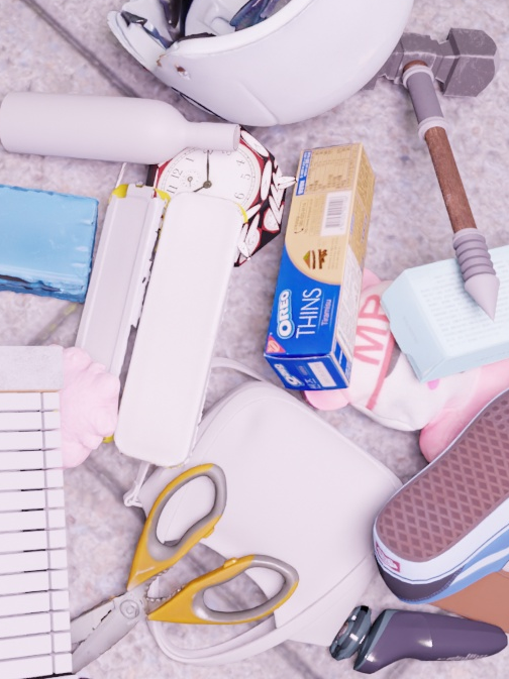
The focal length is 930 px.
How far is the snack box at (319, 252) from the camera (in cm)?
74.0
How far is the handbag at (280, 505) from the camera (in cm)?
73.5
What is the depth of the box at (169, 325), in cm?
71.9
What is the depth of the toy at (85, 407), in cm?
69.7
